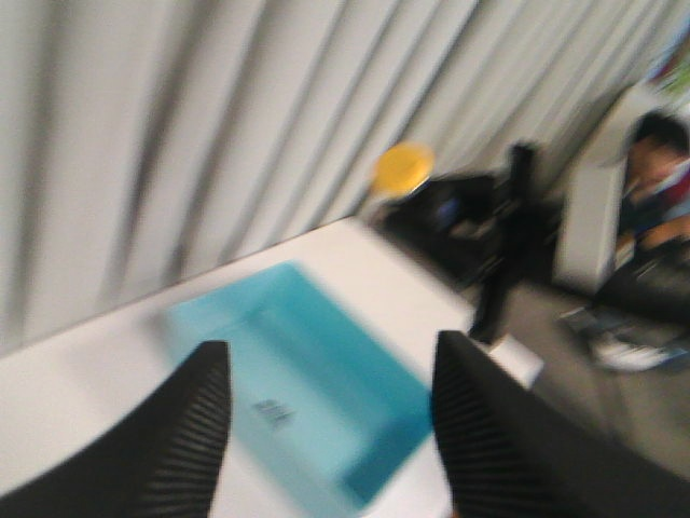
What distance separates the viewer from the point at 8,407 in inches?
22.90

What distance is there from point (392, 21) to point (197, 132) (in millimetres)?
344

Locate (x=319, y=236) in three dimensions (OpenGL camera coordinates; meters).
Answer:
(-0.052, -0.004, -1.062)

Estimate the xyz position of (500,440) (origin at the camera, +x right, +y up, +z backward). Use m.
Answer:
(0.022, -0.029, -0.075)

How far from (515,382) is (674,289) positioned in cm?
27.9

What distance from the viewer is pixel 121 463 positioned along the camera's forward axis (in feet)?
0.23

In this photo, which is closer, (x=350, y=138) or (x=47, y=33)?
(x=47, y=33)

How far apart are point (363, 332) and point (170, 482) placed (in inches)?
27.70

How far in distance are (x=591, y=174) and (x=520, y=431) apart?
0.24m

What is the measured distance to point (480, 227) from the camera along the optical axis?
1.136ft

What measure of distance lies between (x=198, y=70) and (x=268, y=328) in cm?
41.8

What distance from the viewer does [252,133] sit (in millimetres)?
671

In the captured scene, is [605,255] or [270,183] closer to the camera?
[605,255]

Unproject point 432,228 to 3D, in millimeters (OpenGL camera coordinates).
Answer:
(56, 4, -338)

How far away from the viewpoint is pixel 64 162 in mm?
485

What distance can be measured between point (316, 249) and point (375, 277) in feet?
0.42

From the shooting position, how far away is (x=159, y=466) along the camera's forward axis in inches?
2.78

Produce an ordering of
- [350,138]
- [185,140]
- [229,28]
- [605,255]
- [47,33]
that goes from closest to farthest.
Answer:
[605,255]
[47,33]
[229,28]
[185,140]
[350,138]

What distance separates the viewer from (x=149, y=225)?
24.99 inches

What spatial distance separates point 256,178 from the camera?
72.6cm

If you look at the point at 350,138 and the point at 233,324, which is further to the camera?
the point at 350,138

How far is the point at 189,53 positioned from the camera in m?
0.53

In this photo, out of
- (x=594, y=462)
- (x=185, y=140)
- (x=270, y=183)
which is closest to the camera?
(x=594, y=462)
